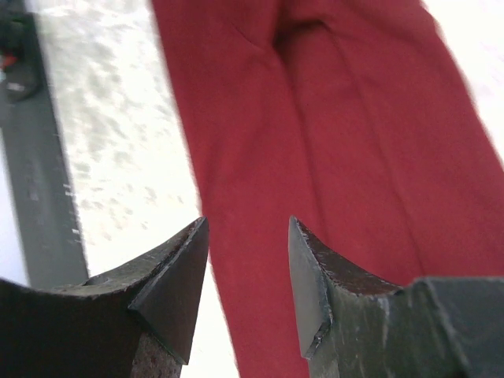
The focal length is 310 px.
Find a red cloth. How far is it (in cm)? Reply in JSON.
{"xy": [327, 114], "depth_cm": 28.0}
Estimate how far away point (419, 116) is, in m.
0.248
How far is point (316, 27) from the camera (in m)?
0.282
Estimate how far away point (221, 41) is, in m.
0.322
